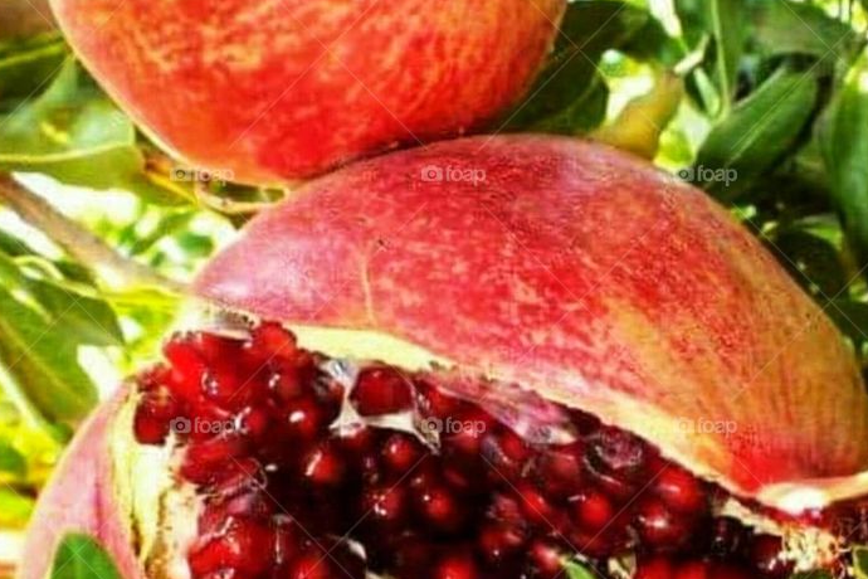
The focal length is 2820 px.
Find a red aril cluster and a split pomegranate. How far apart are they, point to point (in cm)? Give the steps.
Red aril cluster: at (408, 521), depth ≈ 38.1 cm
Split pomegranate: at (459, 451), depth ≈ 38.3 cm
Difference in the image plane ≈ 1.2 cm
Depth difference = 38.3 - 38.1 = 0.2 cm
Distance = √(difference in the image plane² + depth difference²) = √(1.2² + 0.2²) = 1.2 cm
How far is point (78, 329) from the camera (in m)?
0.44
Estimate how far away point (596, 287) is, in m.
0.34
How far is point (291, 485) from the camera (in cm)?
38.6
